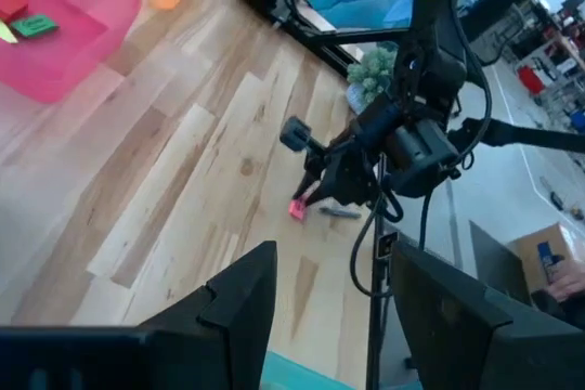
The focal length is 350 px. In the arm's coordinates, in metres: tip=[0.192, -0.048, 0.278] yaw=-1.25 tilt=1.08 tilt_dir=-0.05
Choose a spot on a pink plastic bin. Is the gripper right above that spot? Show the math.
Pink plastic bin: at (41, 65)
Going straight down, the gripper lands at: (128, 379)
Error right in the image ~ -0.168 m
Error up in the image ~ 0.257 m
Image right, in the arm's axes = (cos(yaw), sin(yaw)) = (cos(-1.25), sin(-1.25)) = (0.315, -0.949)
Image up, in the arm's axes = (-sin(yaw), cos(yaw)) = (0.949, 0.315)
Move = error right * image right + error up * image up = -0.168 * (0.315, -0.949) + 0.257 * (0.949, 0.315) = (0.191, 0.240) m
Target = tip + move = (0.192, -0.048) + (0.191, 0.240) = (0.383, 0.192) m
Length of the move = sqrt(0.191**2 + 0.240**2) = 0.307 m
Lined up (within 0.02 m)? 0.307 >= 0.02, so no
